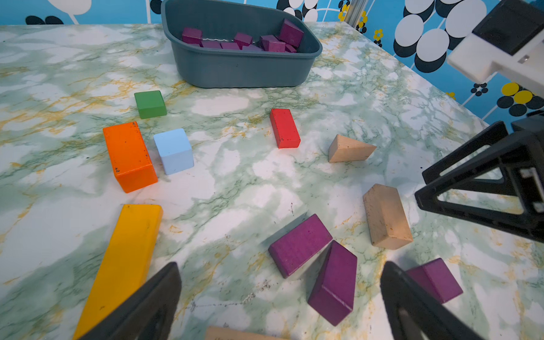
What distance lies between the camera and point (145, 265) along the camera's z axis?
0.16 meters

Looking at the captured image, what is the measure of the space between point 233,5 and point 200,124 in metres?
0.24

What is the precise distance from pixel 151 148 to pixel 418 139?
424 millimetres

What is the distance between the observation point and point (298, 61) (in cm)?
31.3

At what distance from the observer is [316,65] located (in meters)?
0.44

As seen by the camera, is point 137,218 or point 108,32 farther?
point 108,32

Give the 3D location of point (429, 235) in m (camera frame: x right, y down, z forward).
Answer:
(0.195, 0.075, 0.254)

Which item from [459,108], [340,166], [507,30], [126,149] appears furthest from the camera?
[459,108]

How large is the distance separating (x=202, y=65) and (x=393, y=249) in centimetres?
31.7

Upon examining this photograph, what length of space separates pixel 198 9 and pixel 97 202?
32.5cm

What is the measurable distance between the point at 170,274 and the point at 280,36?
0.41 meters

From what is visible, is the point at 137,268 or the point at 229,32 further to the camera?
the point at 229,32

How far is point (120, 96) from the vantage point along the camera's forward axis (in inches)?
10.56

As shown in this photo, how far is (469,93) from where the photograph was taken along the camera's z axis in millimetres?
525

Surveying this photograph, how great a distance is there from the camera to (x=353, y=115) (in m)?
0.36

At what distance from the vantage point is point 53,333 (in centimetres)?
14.6

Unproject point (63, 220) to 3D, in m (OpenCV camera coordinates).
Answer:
(-0.176, 0.039, 0.181)

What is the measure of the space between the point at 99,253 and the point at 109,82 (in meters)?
0.22

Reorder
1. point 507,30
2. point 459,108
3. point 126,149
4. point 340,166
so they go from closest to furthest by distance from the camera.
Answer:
point 507,30, point 126,149, point 340,166, point 459,108

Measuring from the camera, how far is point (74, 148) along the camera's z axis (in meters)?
0.22

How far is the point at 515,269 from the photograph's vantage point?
0.25m

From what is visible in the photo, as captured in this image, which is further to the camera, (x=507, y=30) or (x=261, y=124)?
(x=261, y=124)

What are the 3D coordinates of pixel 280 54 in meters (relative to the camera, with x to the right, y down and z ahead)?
(0.014, -0.158, 0.289)
